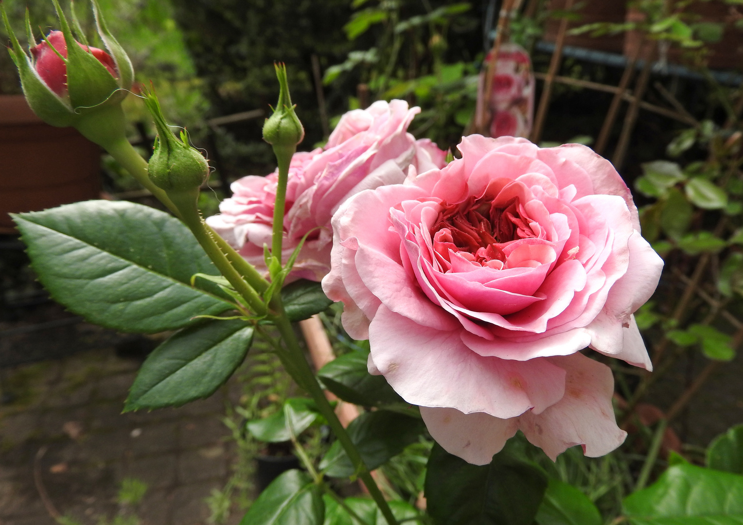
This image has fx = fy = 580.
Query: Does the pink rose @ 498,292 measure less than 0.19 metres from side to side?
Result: yep
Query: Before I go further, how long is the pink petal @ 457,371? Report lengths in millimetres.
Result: 49 millimetres
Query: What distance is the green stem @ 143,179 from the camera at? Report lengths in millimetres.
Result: 163 millimetres
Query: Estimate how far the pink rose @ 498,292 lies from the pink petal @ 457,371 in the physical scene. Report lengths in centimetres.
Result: 2.3 centimetres
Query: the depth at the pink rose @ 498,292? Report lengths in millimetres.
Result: 150 millimetres
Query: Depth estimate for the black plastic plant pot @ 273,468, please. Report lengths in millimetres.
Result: 564 millimetres
